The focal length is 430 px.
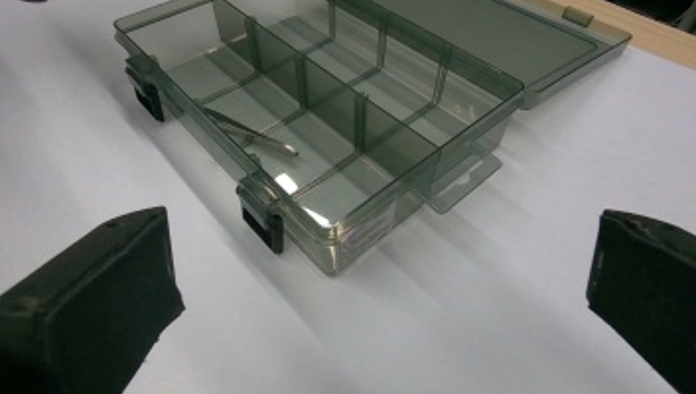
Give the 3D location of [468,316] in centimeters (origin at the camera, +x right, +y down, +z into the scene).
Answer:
(5.0, 5.0, 18.0)

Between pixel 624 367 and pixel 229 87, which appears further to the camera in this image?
pixel 229 87

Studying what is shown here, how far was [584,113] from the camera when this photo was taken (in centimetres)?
25.8

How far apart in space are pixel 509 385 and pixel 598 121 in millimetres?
172

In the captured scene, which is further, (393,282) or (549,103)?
(549,103)

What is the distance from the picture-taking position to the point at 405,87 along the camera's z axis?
27.1cm

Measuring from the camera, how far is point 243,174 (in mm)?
206

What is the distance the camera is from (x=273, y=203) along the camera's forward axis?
0.570ft

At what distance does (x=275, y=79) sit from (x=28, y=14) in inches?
8.84

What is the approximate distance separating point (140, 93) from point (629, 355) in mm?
276

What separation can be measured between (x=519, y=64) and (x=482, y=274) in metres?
0.16

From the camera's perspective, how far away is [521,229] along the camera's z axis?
207 millimetres

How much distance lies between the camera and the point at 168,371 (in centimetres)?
16.5

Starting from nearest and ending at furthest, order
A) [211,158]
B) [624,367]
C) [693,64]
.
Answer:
[624,367] < [211,158] < [693,64]

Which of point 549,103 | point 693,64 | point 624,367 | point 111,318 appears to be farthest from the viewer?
point 693,64

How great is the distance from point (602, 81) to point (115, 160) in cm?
30.1

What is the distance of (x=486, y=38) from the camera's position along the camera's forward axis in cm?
30.4

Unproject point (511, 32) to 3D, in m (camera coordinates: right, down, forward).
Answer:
(0.118, -0.119, 0.308)

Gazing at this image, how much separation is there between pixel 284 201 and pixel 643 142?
208 mm

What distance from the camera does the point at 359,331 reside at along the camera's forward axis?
0.576 ft

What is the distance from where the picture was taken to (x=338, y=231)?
0.527ft

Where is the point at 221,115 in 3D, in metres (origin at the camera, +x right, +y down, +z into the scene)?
(-0.073, -0.047, 0.248)

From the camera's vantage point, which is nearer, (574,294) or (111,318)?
(111,318)
